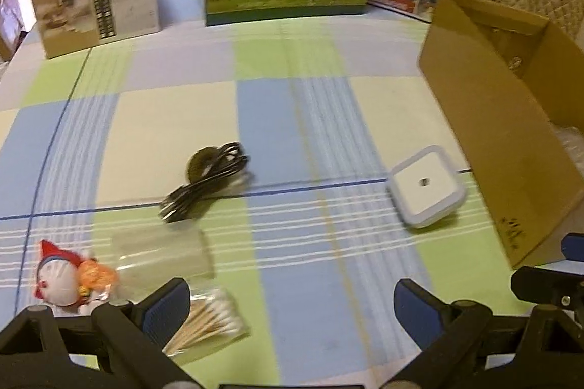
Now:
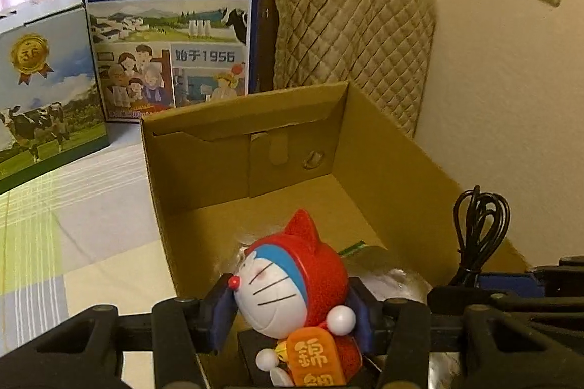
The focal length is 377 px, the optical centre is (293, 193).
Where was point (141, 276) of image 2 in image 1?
[410, 92]
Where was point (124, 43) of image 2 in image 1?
out of view
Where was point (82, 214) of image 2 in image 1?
[354, 47]
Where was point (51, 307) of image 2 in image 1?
[340, 92]
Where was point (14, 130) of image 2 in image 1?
out of view
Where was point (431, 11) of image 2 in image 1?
[583, 1]
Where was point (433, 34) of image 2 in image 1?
[581, 19]
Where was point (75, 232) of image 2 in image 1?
[351, 55]
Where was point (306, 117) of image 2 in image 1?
[524, 30]
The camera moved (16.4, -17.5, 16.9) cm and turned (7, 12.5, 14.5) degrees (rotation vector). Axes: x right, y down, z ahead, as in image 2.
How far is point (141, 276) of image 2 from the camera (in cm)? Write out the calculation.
Match in image 1: (410, 92)
Lens distortion: too large to triangulate
Depth: about 33.2 cm
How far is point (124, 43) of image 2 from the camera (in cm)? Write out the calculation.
Match in image 1: out of view, so can't triangulate
Depth: about 41.0 cm
